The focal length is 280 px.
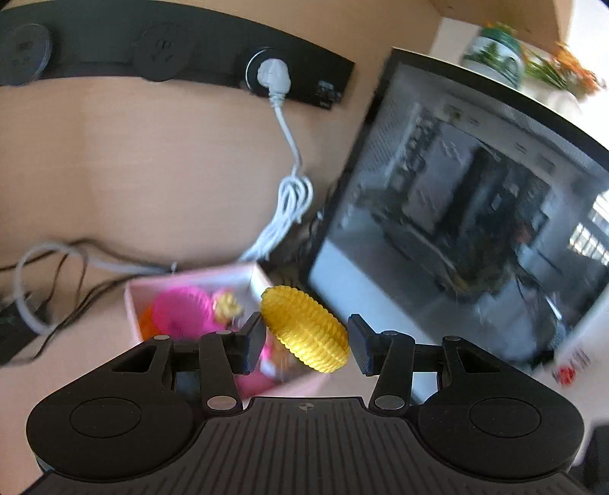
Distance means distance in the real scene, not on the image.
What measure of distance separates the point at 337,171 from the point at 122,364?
45.7cm

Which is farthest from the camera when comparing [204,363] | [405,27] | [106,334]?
[405,27]

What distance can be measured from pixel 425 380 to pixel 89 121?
1.625ft

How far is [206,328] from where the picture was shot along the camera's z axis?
1.039ft

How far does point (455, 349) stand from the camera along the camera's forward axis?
82mm

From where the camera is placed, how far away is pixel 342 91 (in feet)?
1.17

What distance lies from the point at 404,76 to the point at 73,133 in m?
0.38

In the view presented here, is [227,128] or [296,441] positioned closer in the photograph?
[296,441]

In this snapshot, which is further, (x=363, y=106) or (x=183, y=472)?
(x=363, y=106)

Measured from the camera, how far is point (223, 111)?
0.976 ft

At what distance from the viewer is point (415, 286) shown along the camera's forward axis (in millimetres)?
337

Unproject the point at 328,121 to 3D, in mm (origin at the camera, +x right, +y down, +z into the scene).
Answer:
(36, -196, 398)

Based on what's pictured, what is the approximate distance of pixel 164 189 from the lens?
1.029 feet

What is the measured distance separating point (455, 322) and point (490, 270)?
3.07 inches

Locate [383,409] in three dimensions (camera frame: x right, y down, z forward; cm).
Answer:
(1.9, 3.7, 5.8)

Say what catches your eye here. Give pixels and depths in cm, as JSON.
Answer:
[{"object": "yellow ridged ball", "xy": [304, 329], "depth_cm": 13.2}]

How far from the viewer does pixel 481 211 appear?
0.866 ft

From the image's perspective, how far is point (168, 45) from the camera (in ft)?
0.61
